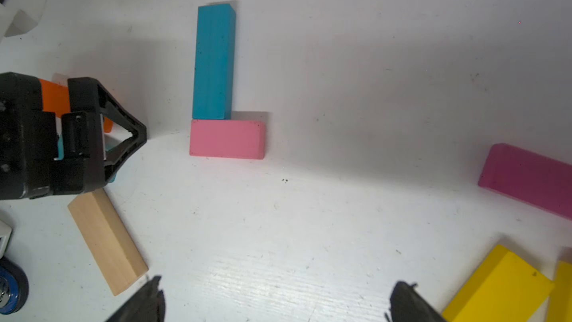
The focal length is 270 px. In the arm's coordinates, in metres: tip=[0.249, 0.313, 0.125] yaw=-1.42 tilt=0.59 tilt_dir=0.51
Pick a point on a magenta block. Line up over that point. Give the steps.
Magenta block: pixel (548, 183)
Where the gripper would land: (309, 228)
Offset right in the image ≈ 0.146 m
Offset up in the image ≈ 0.035 m
Image right, in the arm's axes = (cos(yaw), sin(yaw)) = (cos(-1.42), sin(-1.42)) = (0.150, -0.989)
Image up, in the arm's axes = (-sin(yaw), cos(yaw)) = (0.989, 0.150)
Move = offset right * image right + offset up * image up = 0.146 * (0.150, -0.989) + 0.035 * (0.989, 0.150) = (0.057, -0.139) m
Target = tip + move = (0.249, 0.313) + (0.057, -0.139) = (0.306, 0.174) m
Distance to move = sqrt(0.057^2 + (-0.139)^2) = 0.150 m
Lined up already (within 0.02 m)? 0.150 >= 0.02, so no
